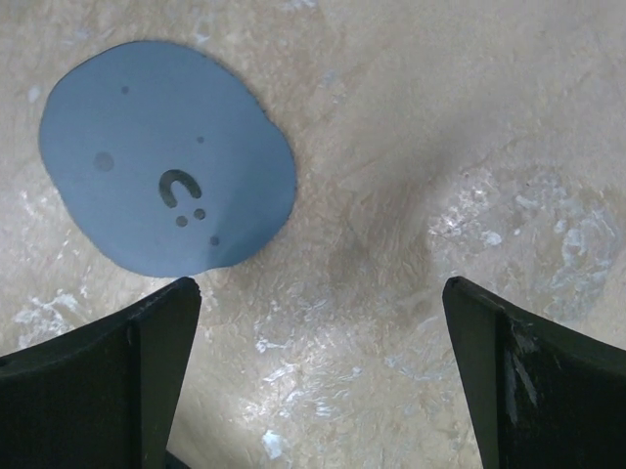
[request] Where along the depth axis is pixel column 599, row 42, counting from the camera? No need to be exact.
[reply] 0.14 m
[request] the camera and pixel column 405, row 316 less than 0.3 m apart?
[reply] Yes
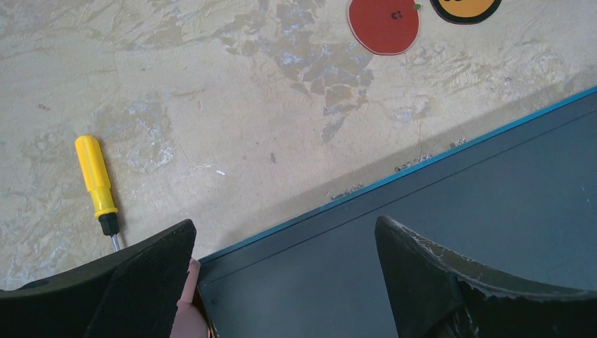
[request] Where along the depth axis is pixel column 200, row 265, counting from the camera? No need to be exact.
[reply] 0.24 m
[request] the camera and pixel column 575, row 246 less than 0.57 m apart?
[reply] Yes
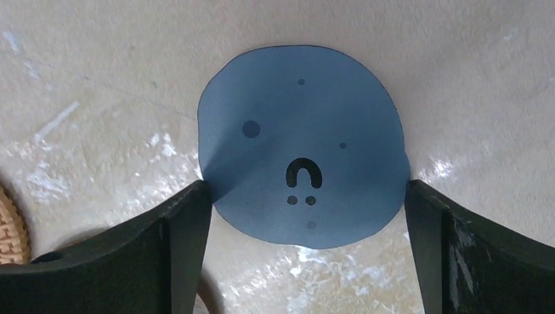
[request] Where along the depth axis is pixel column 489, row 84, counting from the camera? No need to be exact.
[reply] 0.13 m
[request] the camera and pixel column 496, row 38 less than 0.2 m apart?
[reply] Yes
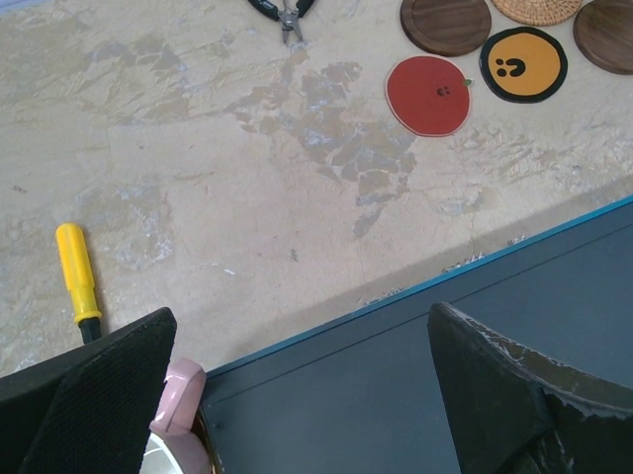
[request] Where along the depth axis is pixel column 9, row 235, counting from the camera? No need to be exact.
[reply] 0.35 m
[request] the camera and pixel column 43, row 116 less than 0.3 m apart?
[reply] No
